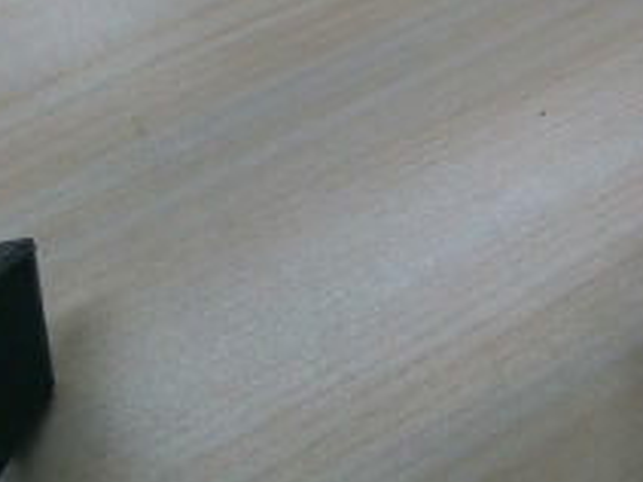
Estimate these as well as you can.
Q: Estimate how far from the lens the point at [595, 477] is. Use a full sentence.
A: From the lens, the point at [595, 477] is about 11.2 centimeters away.
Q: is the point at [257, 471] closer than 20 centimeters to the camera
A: yes
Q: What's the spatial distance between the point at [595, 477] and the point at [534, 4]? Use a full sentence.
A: From the point at [595, 477] to the point at [534, 4] it is 10.7 centimeters.
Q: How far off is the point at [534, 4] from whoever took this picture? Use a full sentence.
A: The z-distance from the camera to the point at [534, 4] is 15.7 centimeters.
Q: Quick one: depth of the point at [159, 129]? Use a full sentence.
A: Measured from the camera, the point at [159, 129] is 14.0 centimeters away.
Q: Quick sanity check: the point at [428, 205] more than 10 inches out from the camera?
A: no
